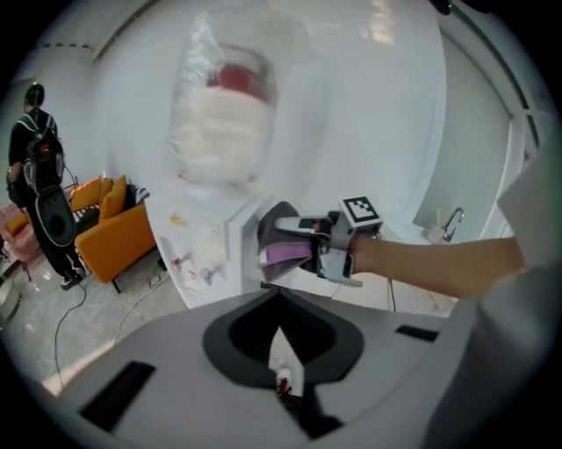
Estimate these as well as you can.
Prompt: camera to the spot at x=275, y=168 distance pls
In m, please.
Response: 0.617 m

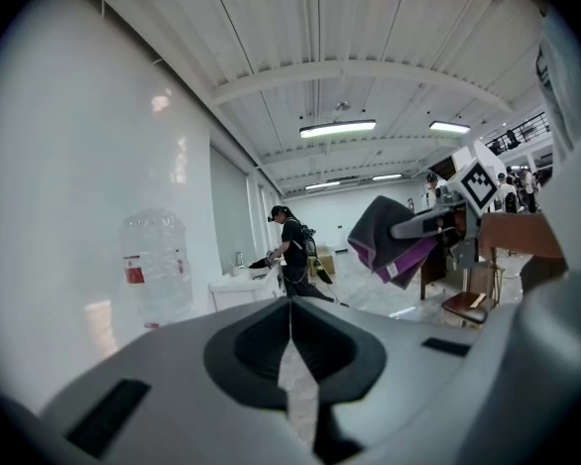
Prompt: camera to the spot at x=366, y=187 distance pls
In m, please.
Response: 4.003 m

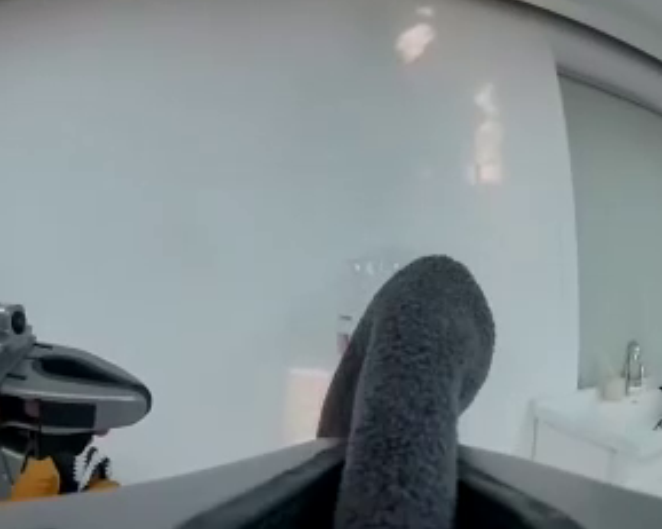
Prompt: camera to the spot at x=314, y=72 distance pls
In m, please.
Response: 1.289 m

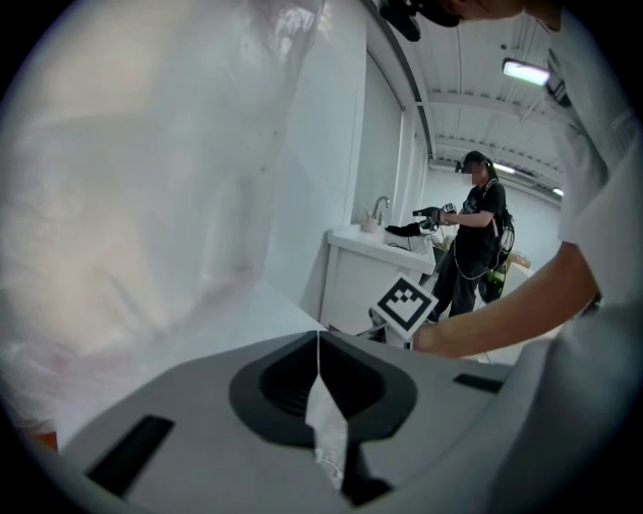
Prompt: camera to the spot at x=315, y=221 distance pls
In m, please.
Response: 0.706 m

